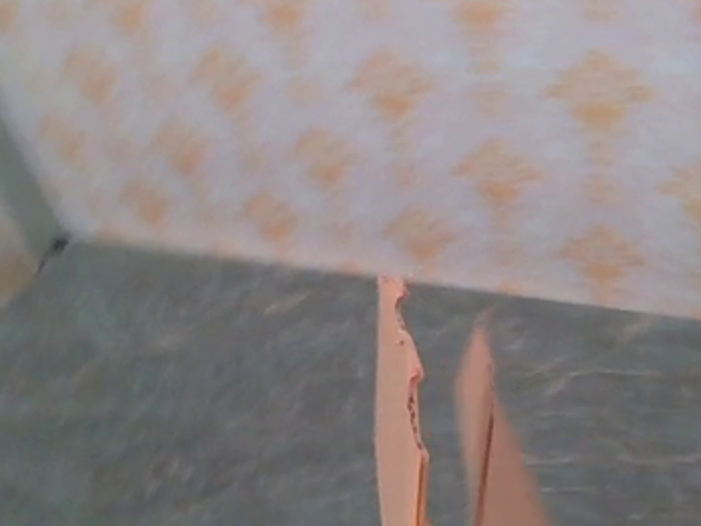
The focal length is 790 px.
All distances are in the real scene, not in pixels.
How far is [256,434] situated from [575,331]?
0.23 metres

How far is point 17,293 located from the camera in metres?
0.75

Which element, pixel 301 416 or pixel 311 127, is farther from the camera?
pixel 311 127

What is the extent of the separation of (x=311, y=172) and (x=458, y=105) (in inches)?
5.82

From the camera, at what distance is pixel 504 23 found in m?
0.48

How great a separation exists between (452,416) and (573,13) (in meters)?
0.26

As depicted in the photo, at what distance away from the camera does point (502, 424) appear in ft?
1.62

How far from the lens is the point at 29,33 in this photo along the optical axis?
693mm

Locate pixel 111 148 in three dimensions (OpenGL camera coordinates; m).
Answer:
(-0.210, 0.100, -0.730)

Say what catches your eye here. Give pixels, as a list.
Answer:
- box [407, 442]

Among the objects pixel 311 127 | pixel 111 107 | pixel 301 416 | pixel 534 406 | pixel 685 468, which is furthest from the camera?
pixel 111 107

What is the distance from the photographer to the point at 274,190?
661 millimetres

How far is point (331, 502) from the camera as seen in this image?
0.48m

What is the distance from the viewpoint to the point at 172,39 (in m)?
0.62

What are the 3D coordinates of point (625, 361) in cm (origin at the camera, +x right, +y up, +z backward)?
(18.4, -6.6, -51.1)

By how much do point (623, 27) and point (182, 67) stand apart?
33.9cm

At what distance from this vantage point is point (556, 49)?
470 millimetres

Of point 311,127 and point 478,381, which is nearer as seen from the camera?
point 478,381
